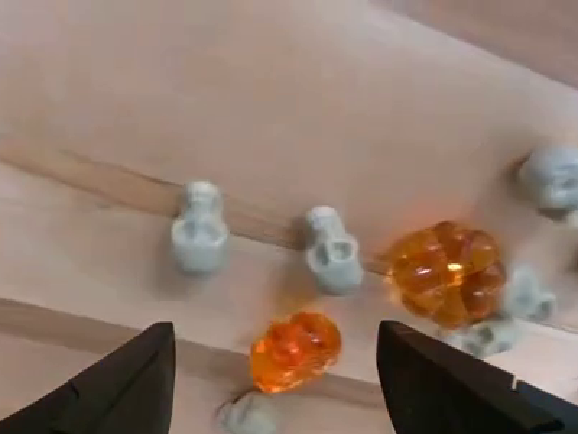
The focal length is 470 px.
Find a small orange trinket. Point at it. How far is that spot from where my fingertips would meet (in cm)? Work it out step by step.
Where the fingertips would meet: pixel (283, 339), depth ≈ 10.9 cm
Small orange trinket: pixel (295, 352), depth ≈ 10.7 cm
Forward = object depth − fingertip depth = 10.7 − 10.9 = -0.2 cm
Right of the fingertips ≈ 0.2 cm
Down from the fingertips ≈ 0.3 cm
Total distance = √(forward² + right² + down²) = √((-0.2)² + 0.2² + 0.3²) = 0.4 cm
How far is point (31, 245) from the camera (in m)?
0.10
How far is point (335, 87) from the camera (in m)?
0.09
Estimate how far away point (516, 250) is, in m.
0.11
